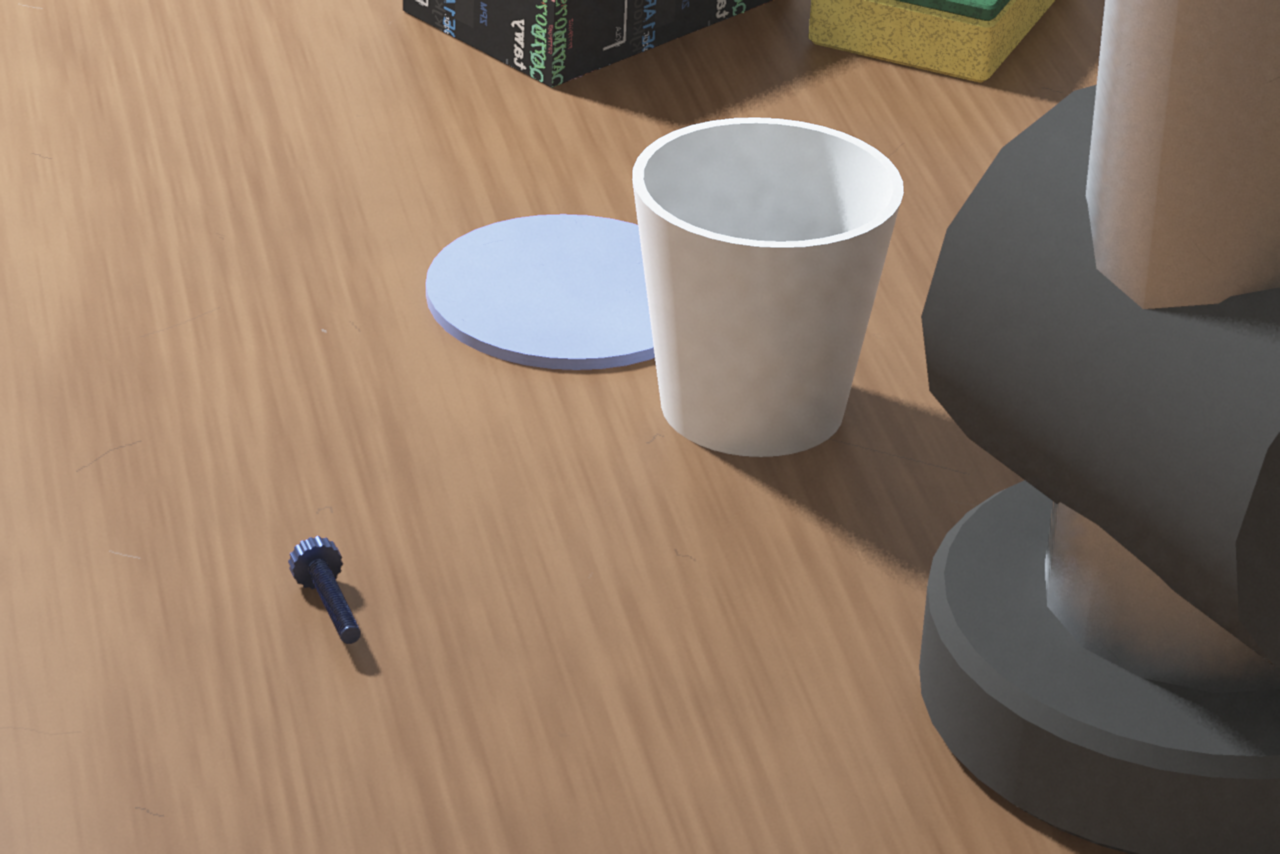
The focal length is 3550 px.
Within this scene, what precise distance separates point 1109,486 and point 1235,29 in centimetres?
12.3

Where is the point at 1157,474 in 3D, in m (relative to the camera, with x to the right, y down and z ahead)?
(0.122, 0.011, 0.840)

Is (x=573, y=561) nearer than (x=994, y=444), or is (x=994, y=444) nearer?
(x=994, y=444)

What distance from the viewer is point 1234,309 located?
2.722 ft

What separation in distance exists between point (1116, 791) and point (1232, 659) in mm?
45

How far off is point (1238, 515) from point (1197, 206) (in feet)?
0.24

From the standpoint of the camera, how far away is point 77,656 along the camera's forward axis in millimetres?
943

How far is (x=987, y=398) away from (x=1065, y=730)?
85 mm

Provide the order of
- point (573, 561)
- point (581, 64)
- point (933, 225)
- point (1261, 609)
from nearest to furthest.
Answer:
1. point (1261, 609)
2. point (573, 561)
3. point (933, 225)
4. point (581, 64)

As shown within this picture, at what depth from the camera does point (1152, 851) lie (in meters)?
0.88

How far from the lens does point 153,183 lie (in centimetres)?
116.6

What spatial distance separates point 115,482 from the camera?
1.01 meters

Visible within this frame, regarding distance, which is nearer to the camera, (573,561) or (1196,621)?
(1196,621)

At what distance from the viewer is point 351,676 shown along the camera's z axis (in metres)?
0.94

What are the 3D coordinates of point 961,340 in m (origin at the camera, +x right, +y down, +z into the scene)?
(0.081, -0.022, 0.891)

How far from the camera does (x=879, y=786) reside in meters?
0.91

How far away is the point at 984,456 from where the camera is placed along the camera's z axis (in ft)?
3.43
